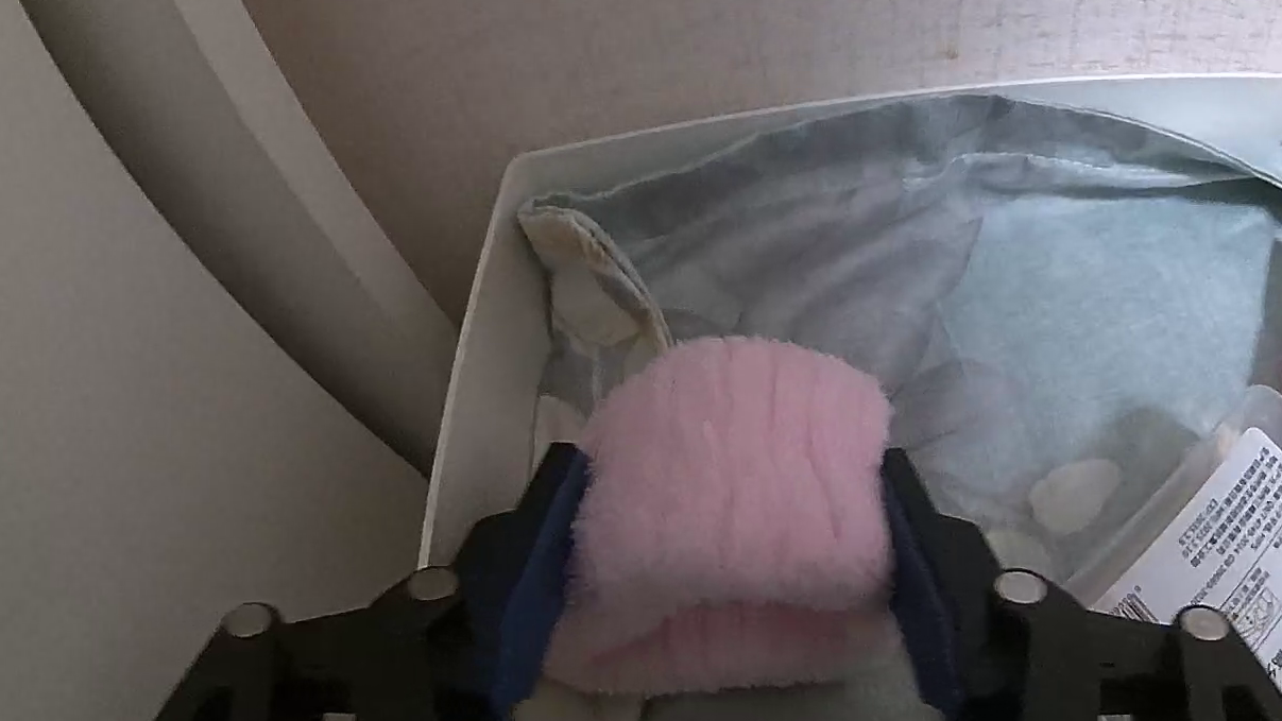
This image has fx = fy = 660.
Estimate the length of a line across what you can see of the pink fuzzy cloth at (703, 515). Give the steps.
Actual span: about 4.7 cm
Edge pixels: (576, 518), (883, 511)
Span in pixels = sqrt((883 - 576)^2 + (518 - 511)^2) = 307 px
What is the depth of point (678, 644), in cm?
10.4
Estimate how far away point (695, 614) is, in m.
0.102
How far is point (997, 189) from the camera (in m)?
0.184
